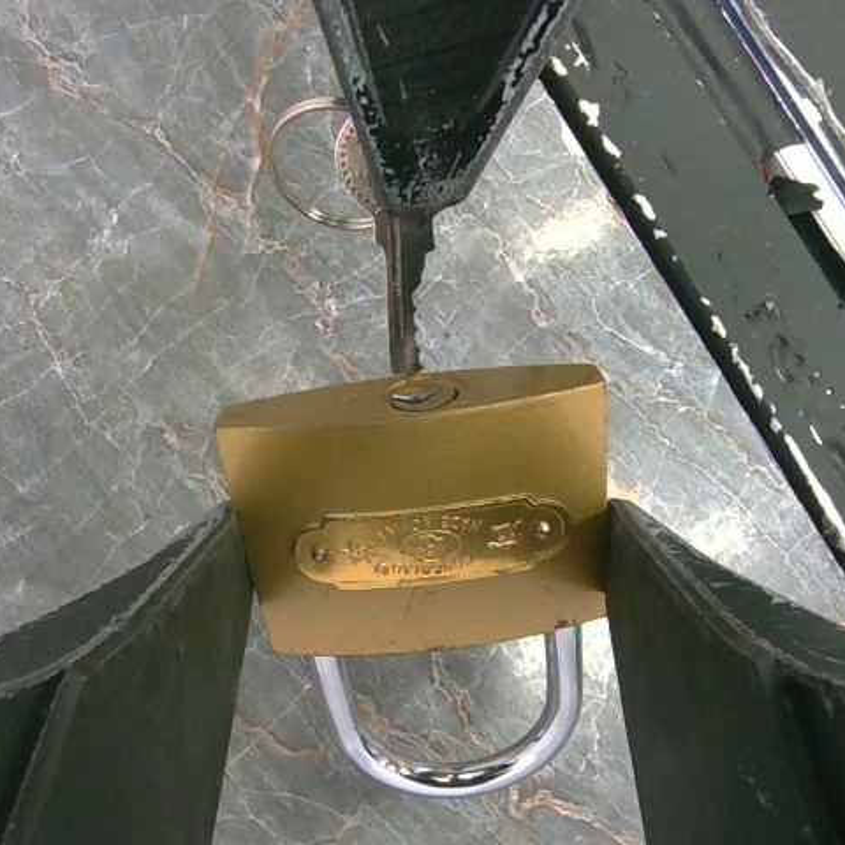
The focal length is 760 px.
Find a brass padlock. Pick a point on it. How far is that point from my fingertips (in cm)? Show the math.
Where the fingertips would meet: pixel (429, 520), depth ≈ 14.9 cm
Brass padlock: pixel (419, 488), depth ≈ 12.9 cm
Ahead = object depth − fingertip depth = 12.9 − 14.9 = -2.0 cm
Right of the fingertips ≈ -0.1 cm
Down from the fingertips ≈ -0.8 cm
Distance = √(ahead² + right² + down²) = √((-2.0)² + (-0.1)² + (-0.8)²) = 2.2 cm
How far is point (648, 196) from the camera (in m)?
0.225
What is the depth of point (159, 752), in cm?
9.2
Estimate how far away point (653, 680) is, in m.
0.110
